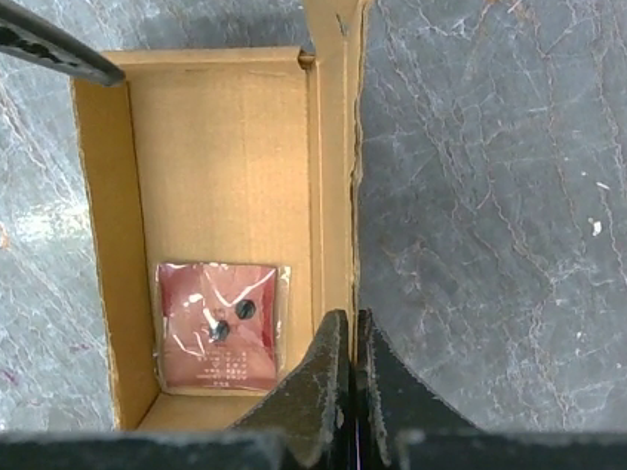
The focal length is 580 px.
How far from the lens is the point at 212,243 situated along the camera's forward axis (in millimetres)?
303

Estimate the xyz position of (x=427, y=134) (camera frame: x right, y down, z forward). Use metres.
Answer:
(0.058, -0.050, 0.289)

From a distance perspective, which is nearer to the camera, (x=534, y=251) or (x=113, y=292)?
(x=113, y=292)

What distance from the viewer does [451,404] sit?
0.34 m

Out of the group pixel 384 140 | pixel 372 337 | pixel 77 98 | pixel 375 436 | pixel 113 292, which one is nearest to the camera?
pixel 375 436

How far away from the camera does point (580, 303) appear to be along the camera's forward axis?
12.39 inches

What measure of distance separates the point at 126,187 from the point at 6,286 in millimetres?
97

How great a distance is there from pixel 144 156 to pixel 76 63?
0.16 m

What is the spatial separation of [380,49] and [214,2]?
0.08m

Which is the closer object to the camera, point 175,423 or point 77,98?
point 77,98

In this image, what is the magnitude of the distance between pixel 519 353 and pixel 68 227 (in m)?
0.26

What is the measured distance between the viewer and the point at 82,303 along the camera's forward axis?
1.049 ft

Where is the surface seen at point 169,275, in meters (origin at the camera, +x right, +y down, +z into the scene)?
(-0.073, 0.021, 0.303)

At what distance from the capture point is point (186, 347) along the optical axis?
1.021 ft

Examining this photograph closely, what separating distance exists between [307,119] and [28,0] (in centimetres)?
13.6

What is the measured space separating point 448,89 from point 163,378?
0.694 feet

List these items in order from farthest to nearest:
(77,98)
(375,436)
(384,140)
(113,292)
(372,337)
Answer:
(384,140), (113,292), (77,98), (372,337), (375,436)

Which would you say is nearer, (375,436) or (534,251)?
(375,436)

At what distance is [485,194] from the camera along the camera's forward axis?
0.30 meters

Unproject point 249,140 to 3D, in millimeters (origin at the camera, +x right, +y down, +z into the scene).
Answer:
(-30, -46, 287)

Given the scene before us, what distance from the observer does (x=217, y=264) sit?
1.005 ft

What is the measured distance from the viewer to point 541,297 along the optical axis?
31.4 centimetres

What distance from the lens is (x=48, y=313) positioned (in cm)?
32.2
